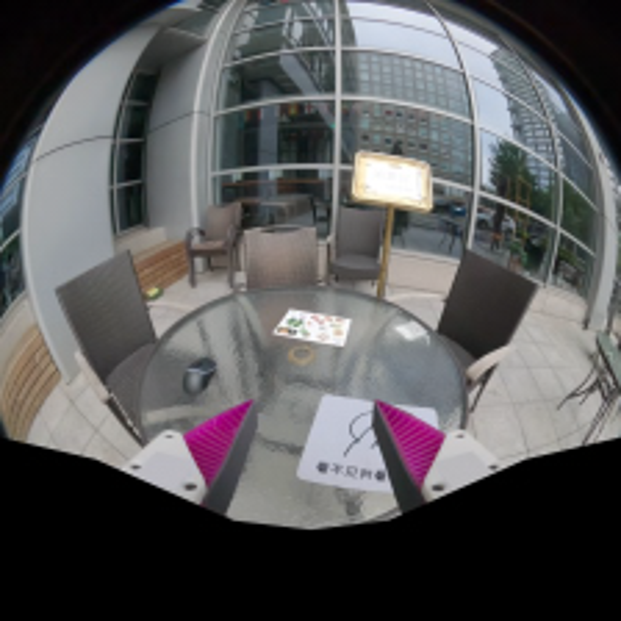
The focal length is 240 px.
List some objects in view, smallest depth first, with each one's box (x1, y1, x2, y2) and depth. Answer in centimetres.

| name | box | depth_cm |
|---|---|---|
| white square paper sign | [297, 396, 438, 493] | 39.3 |
| black computer mouse | [183, 358, 216, 394] | 50.8 |
| brown wicker chair | [438, 250, 538, 410] | 102.5 |
| gold sign stand | [352, 150, 432, 299] | 109.8 |
| brown wicker chair | [244, 225, 319, 288] | 160.0 |
| brown wicker chair | [327, 208, 385, 280] | 260.9 |
| wooden bench | [133, 241, 189, 291] | 274.3 |
| brown wicker chair | [186, 202, 241, 288] | 300.6 |

